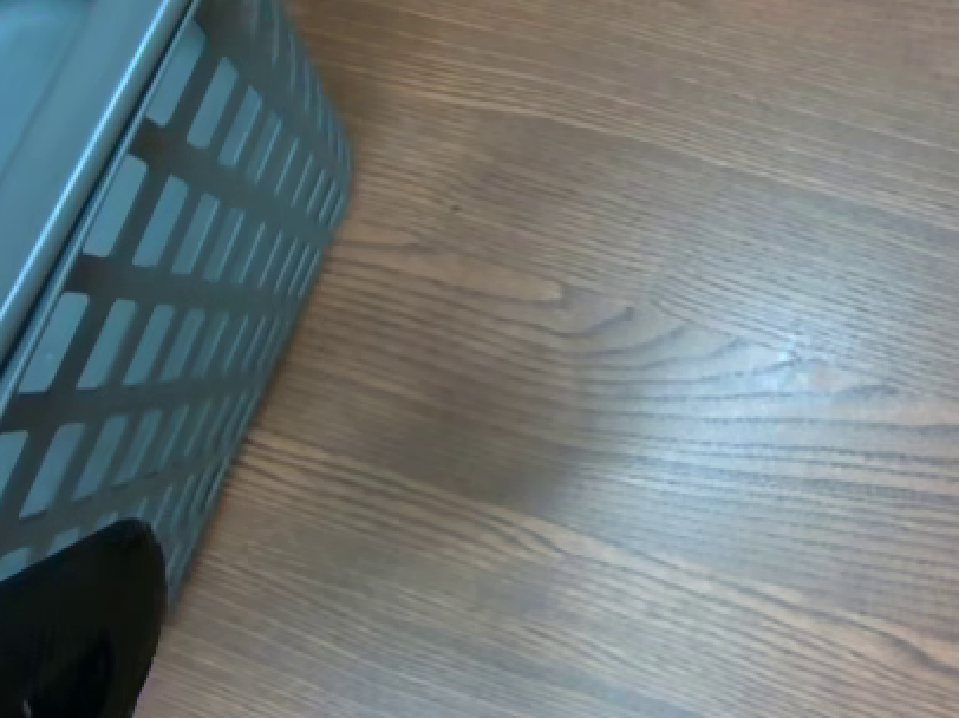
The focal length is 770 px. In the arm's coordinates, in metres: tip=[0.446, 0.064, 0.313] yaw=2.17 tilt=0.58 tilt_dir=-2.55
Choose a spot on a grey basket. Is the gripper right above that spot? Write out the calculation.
Grey basket: pixel (74, 159)
Going straight down, the gripper lands at: (549, 429)
Offset right in the image ~ -0.094 m
Offset up in the image ~ 0.066 m
Image right, in the arm's axes = (cos(yaw), sin(yaw)) = (cos(2.17), sin(2.17)) = (-0.564, 0.826)
Image up, in the arm's axes = (-sin(yaw), cos(yaw)) = (-0.826, -0.564)
Move = offset right * image right + offset up * image up = -0.094 * (-0.564, 0.826) + 0.066 * (-0.826, -0.564) = (-0.002, -0.115) m
Target = tip + move = (0.446, 0.064) + (-0.002, -0.115) = (0.444, -0.051) m
Distance to move = sqrt((-0.002)**2 + (-0.115)**2) = 0.115 m
Lined up (within 0.02 m)? 0.115 >= 0.02, so no
